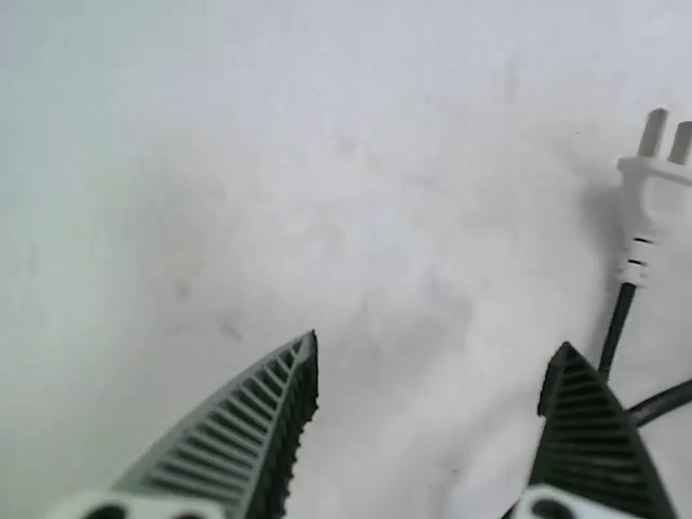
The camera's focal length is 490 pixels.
Which lies at the greater depth: pixel (270, 294) or pixel (611, 370)?
pixel (270, 294)
Which lies at the greater depth: pixel (351, 42) or pixel (556, 490)?
pixel (351, 42)
Which lies at the greater depth: pixel (593, 496) or pixel (173, 366)?
pixel (173, 366)
